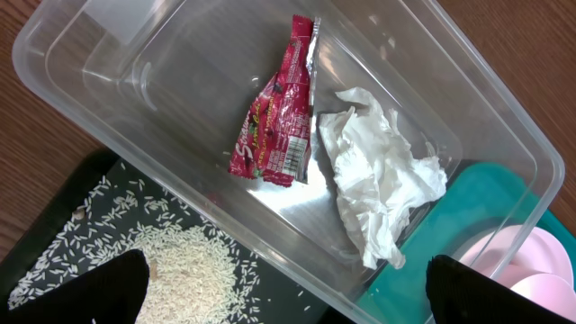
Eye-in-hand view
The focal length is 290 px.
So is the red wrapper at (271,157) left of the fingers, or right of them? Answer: left
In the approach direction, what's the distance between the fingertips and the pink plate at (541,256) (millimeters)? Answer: 191 millimeters from the fingertips.
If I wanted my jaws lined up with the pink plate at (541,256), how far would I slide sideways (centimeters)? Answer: Maybe 29.8 centimeters right.
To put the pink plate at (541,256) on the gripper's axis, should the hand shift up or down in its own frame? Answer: The gripper should go down.
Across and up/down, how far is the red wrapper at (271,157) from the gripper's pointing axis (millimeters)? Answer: It's 16 millimeters left and 34 millimeters down.
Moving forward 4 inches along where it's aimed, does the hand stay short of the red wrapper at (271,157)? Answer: Yes.
